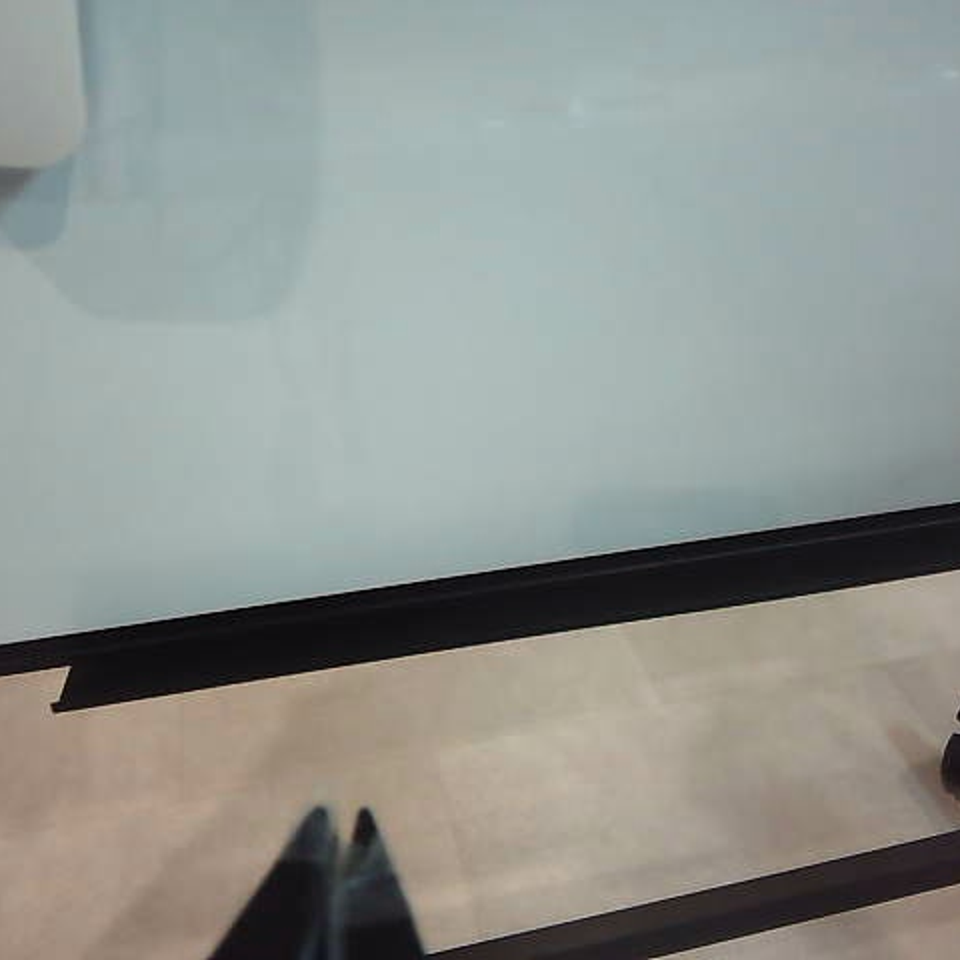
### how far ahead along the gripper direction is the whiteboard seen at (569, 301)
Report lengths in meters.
0.246 meters

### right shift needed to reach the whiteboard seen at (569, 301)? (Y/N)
Y

